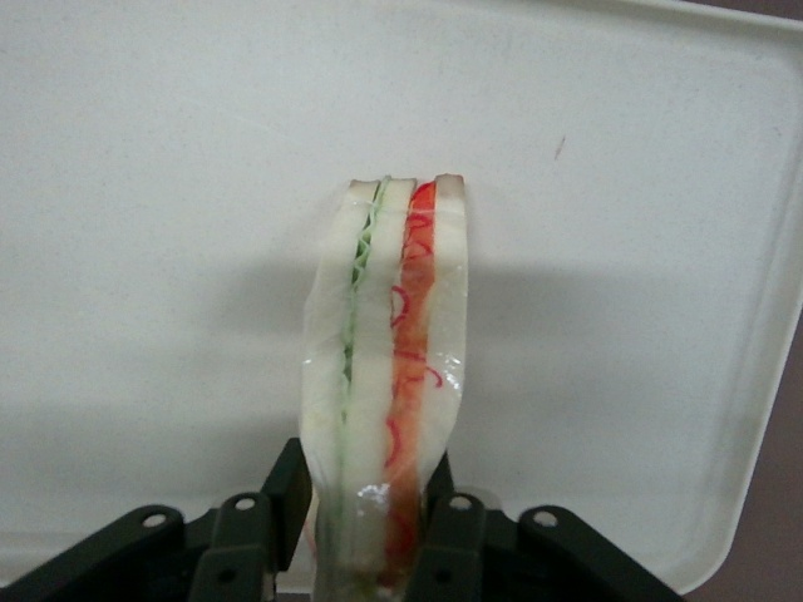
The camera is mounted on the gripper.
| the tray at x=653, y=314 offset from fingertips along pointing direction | 6.2 centimetres |
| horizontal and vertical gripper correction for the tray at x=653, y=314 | 12.5 centimetres to the right, then 4.0 centimetres up |
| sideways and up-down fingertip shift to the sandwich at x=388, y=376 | 0.7 centimetres to the right, then 3.7 centimetres up |
